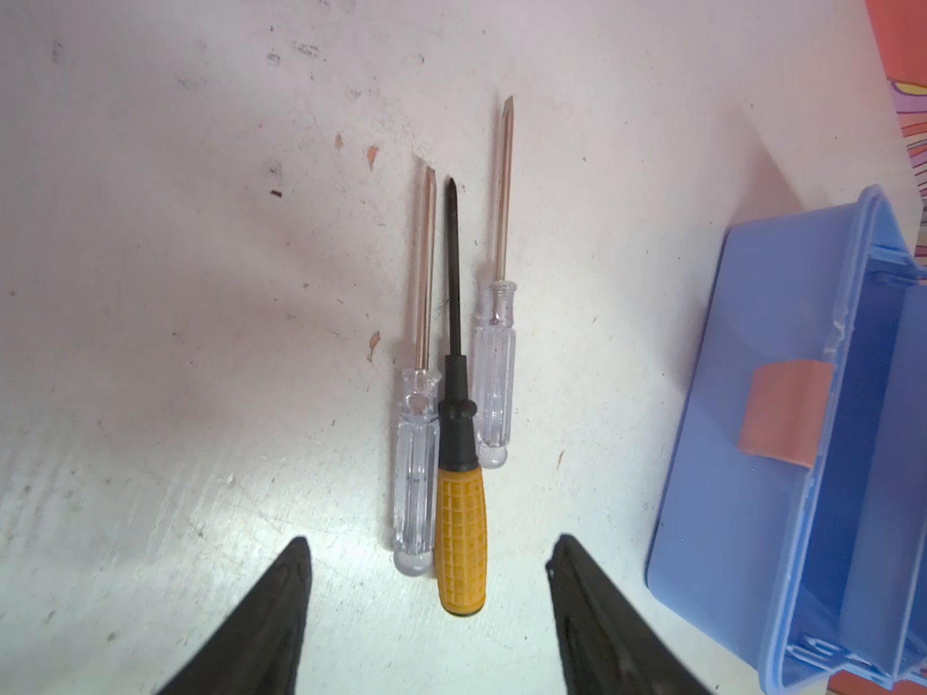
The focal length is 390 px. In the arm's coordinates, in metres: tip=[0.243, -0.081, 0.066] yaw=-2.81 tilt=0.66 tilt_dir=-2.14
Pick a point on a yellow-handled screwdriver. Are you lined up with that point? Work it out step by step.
Yellow-handled screwdriver: pixel (461, 510)
Going straight down, the gripper lands at: (341, 477)
Offset right in the image ~ 0.041 m
Offset up in the image ~ -0.015 m
Image right, in the arm's axes = (cos(yaw), sin(yaw)) = (cos(-2.81), sin(-2.81)) = (-0.946, -0.326)
Image up, in the arm's axes = (-sin(yaw), cos(yaw)) = (0.326, -0.946)
Move = offset right * image right + offset up * image up = 0.041 * (-0.946, -0.326) + (-0.015) * (0.326, -0.946) = (-0.044, 0.001) m
New position = tip + move = (0.243, -0.081) + (-0.044, 0.001) = (0.199, -0.080) m
Distance to move = sqrt((-0.044)**2 + 0.001**2) = 0.044 m
Lined up (within 0.02 m)? 0.044 >= 0.02, so no
